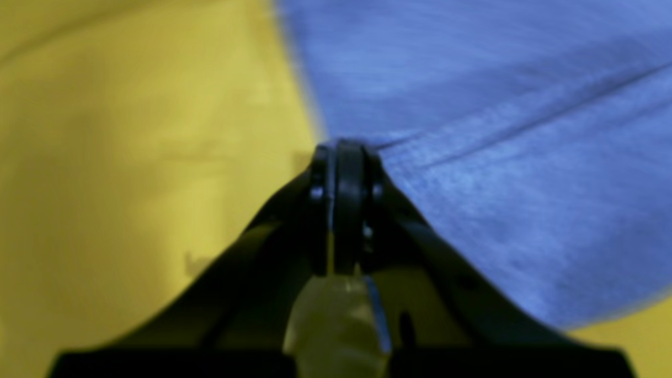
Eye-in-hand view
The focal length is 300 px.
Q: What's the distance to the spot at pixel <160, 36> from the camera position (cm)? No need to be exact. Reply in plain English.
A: The z-distance from the camera to the spot at pixel <160, 36> is 23 cm.
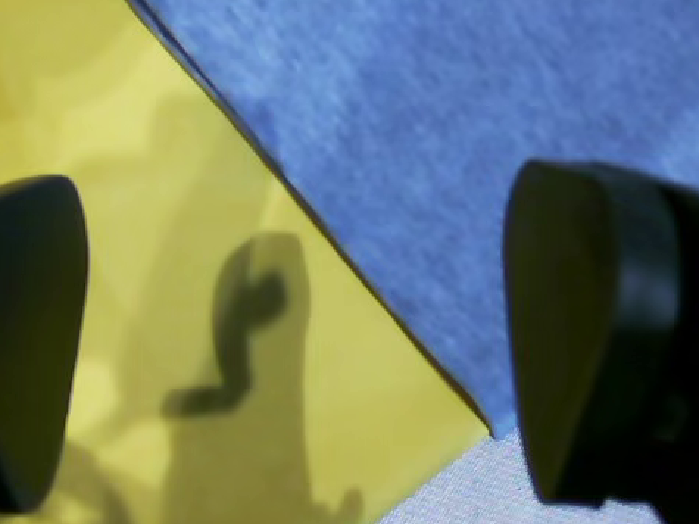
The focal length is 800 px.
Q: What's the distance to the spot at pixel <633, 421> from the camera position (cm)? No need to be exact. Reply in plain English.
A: The z-distance from the camera to the spot at pixel <633, 421> is 8 cm.
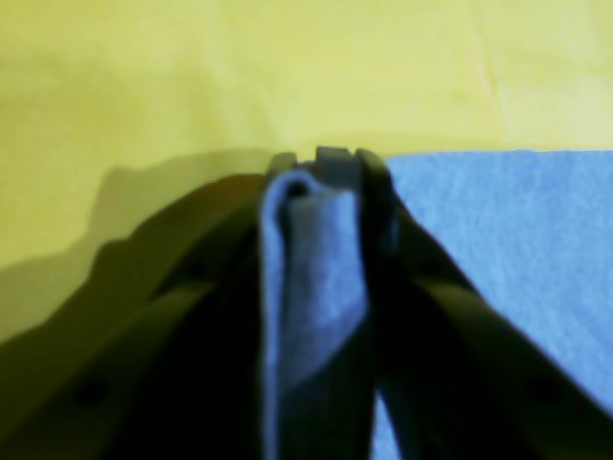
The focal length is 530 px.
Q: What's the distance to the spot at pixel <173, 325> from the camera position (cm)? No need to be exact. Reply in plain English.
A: The z-distance from the camera to the spot at pixel <173, 325> is 8 cm.
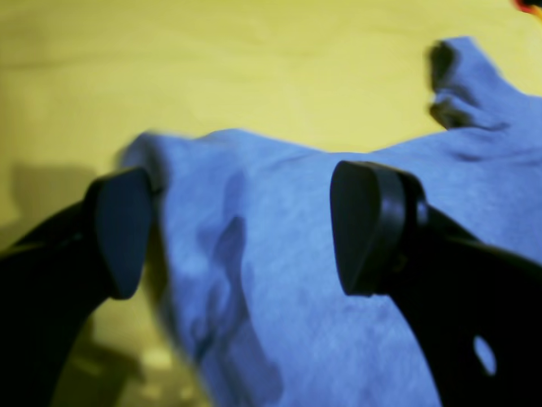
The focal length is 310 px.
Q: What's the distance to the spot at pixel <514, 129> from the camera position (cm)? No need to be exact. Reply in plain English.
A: The z-distance from the camera to the spot at pixel <514, 129> is 37 cm.
